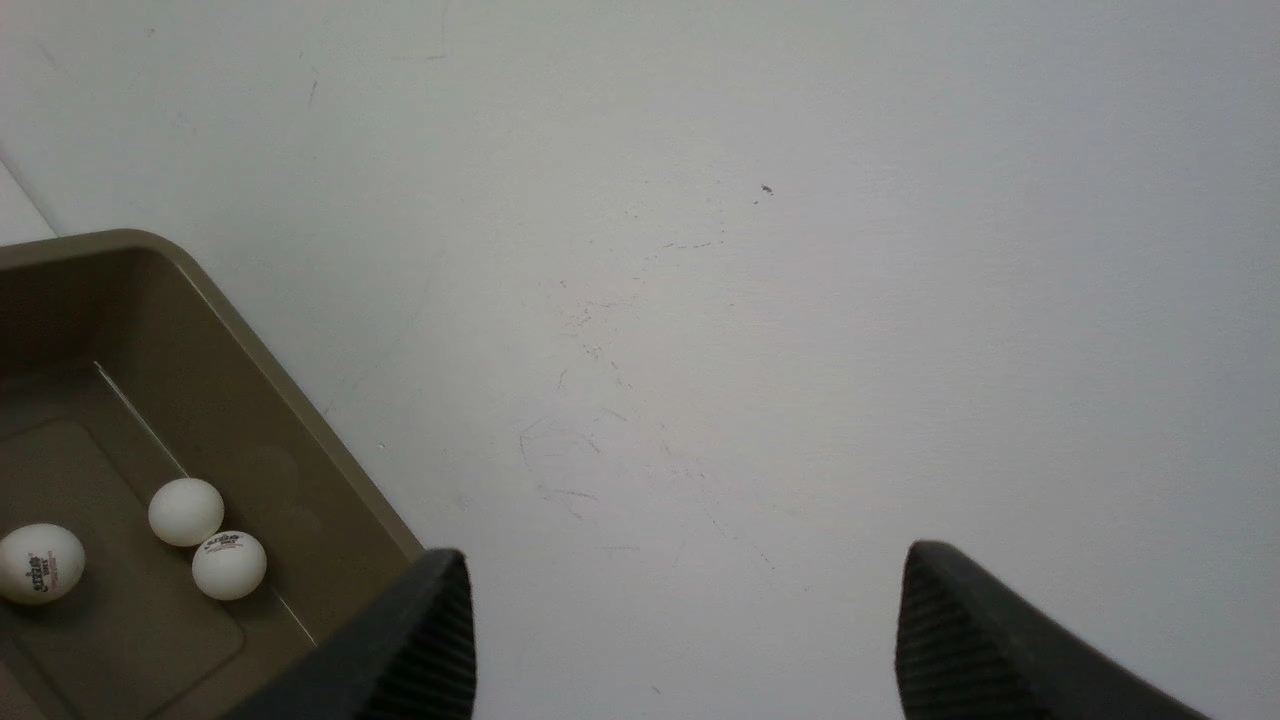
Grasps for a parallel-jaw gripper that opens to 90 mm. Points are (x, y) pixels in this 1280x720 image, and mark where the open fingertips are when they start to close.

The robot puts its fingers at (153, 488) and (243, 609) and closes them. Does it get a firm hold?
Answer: Yes

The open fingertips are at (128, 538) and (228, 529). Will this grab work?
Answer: No

